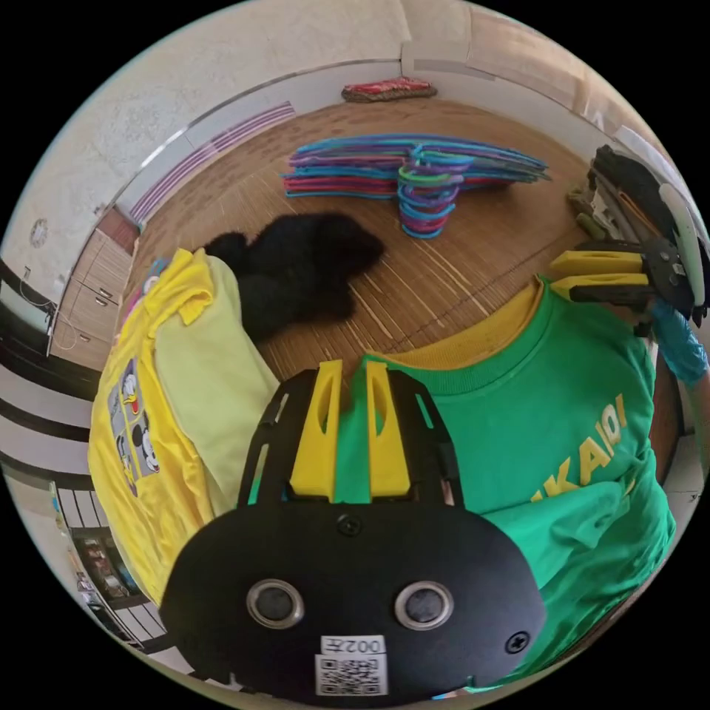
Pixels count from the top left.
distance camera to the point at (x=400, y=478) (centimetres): 6.3
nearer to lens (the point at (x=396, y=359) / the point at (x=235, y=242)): point at (x=396, y=359)
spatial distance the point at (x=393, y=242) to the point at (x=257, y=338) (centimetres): 22.7
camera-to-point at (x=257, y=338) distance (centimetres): 24.0
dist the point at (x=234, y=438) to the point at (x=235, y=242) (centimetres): 29.9
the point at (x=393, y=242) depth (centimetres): 26.7
